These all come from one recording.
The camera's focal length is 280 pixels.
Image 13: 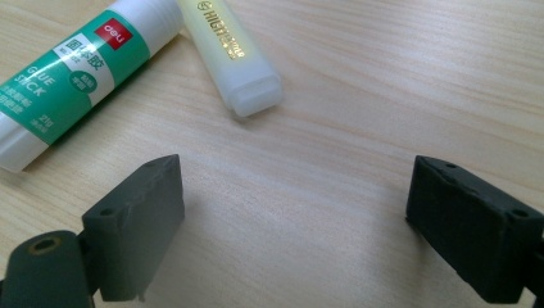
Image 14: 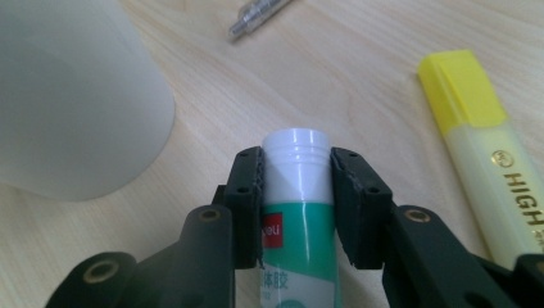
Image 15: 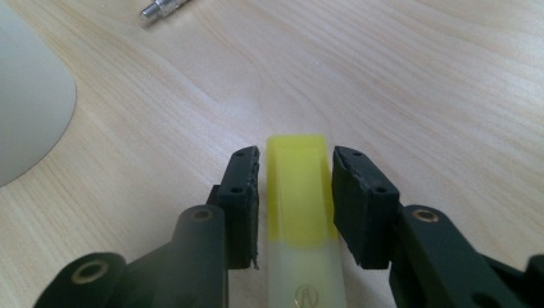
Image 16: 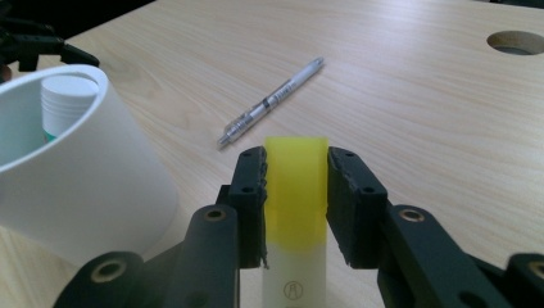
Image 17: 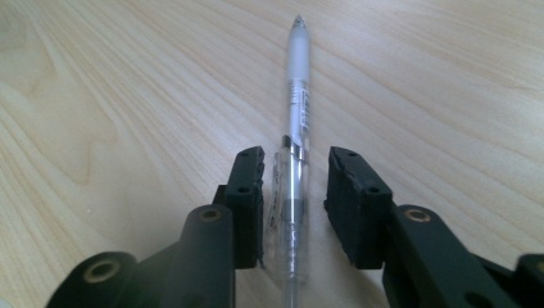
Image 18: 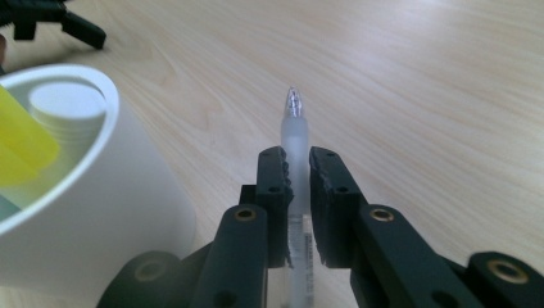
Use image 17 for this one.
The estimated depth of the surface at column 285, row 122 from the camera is 0.13 metres.
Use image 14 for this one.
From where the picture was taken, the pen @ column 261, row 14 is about 0.16 metres away.
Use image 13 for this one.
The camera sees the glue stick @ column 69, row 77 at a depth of 0.11 metres.
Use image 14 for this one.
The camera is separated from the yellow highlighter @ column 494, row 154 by 0.11 metres.
